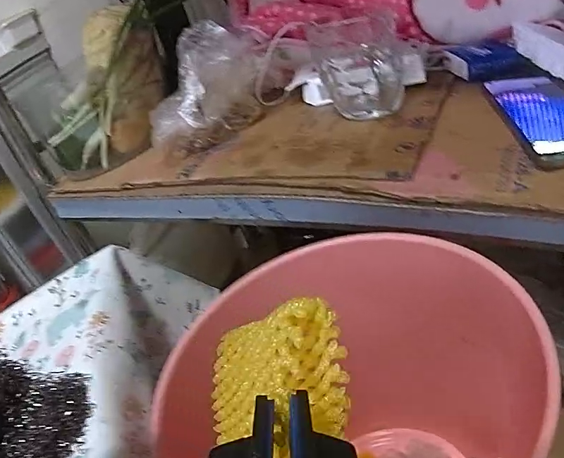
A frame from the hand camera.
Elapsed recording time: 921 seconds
Going by depth from the camera, is the spot at (433, 142) the nearer one relative to the spot at (307, 326)? Return JSON.
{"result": false}

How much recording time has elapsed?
The elapsed recording time is 921 seconds.

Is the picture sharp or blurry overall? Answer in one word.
Blurry

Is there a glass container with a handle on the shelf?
Yes, there is.

Let me know the depth of the spot at (29, 298). In centimeters, please. Return JSON.
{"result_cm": 39.8}

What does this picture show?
A gripper reaches toward a yellow, bumpy-textured object in a pink tub, with a cardboard-covered shelf of household items behind it.

